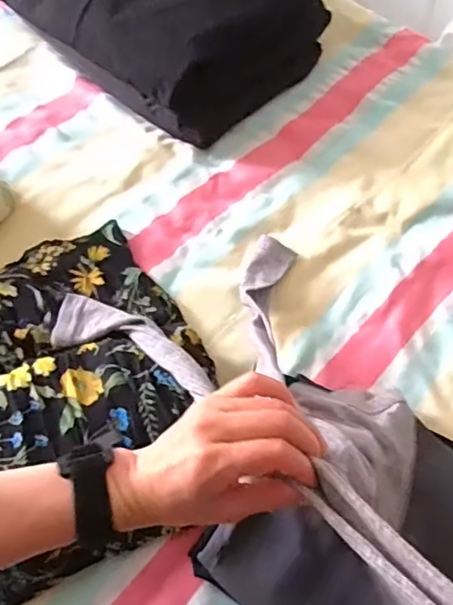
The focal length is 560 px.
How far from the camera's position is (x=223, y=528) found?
48.6 cm

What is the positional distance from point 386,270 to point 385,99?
0.30 metres

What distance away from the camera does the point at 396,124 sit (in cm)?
80.1

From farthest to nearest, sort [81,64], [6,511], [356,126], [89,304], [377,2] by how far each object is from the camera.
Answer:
[377,2]
[81,64]
[356,126]
[89,304]
[6,511]

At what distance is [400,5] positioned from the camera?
5.164ft

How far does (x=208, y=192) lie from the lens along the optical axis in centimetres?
75.4

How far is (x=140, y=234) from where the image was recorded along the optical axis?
2.340 feet

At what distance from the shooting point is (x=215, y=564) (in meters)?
0.48

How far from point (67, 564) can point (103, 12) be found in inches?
27.42

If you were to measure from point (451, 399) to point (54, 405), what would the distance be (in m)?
0.41

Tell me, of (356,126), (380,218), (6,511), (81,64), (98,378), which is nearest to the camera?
(6,511)

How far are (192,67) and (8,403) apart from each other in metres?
0.49

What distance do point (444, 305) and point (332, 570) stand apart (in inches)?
13.24

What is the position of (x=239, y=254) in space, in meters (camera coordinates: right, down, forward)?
(0.016, -0.060, 0.702)

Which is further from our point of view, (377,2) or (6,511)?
(377,2)

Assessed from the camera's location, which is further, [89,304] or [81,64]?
[81,64]

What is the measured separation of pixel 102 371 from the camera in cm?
56.1

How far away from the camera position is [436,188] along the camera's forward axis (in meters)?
0.74

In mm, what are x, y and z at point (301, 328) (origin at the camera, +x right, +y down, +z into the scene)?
(86, 30, 640)

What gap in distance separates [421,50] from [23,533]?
0.86 m

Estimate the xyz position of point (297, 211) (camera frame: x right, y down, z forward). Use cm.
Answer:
(9.4, -11.8, 73.6)

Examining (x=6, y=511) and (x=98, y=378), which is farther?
(x=98, y=378)

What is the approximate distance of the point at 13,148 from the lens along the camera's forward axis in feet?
2.67
